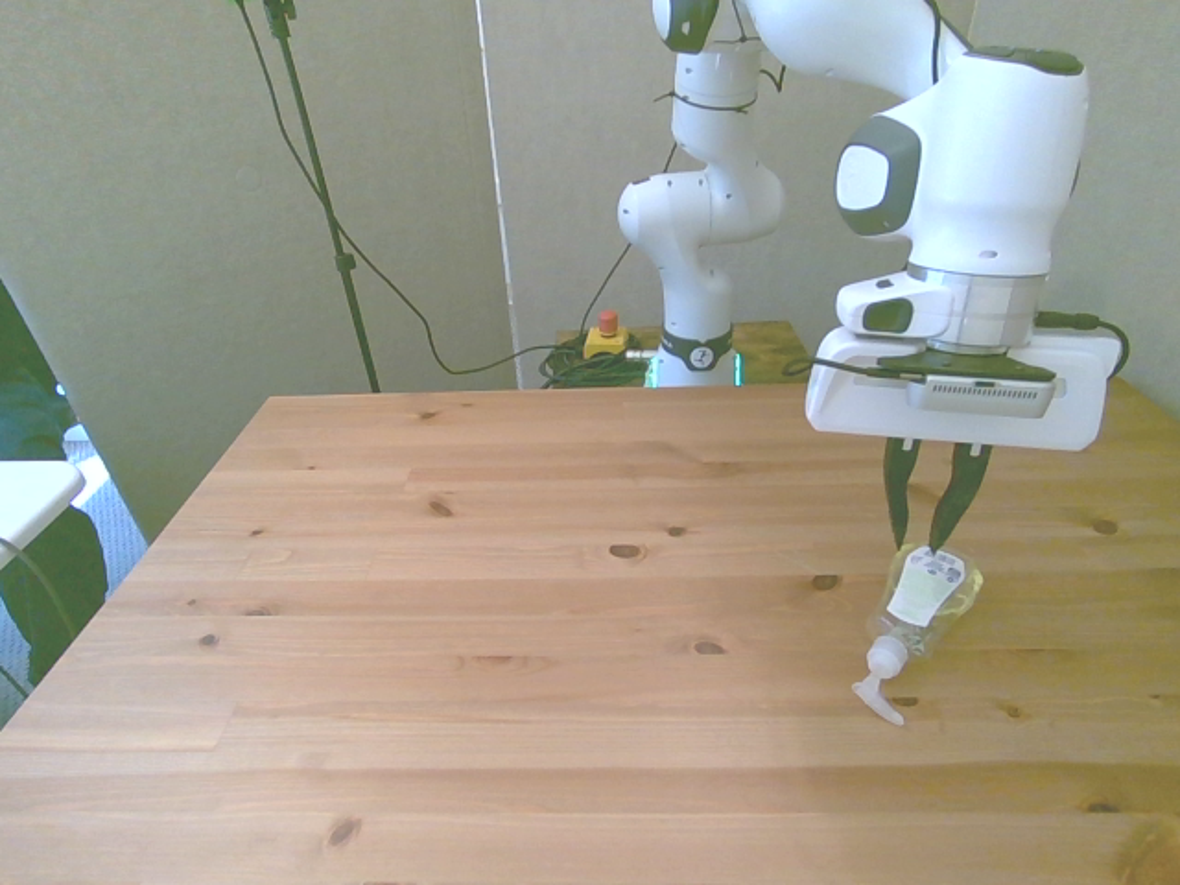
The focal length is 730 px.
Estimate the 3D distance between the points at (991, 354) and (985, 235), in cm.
8.3
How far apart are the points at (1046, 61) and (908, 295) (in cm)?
14.9
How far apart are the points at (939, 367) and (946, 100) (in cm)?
17.4
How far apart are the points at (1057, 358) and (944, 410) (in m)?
0.08
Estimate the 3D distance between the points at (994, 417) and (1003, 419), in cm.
0.6
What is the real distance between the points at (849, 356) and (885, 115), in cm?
17.7
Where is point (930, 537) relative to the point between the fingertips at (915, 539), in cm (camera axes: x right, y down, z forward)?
1.0, -0.2, -0.5
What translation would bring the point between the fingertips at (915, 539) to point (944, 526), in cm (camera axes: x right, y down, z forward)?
1.4, -1.3, -2.0
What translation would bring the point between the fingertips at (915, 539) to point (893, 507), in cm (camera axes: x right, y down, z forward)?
-2.4, -2.6, -1.5
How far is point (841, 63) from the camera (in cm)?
65.4
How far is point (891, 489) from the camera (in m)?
0.57
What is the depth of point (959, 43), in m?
0.61
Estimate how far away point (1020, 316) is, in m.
0.47
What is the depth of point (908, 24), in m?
0.62
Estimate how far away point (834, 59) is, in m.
0.65
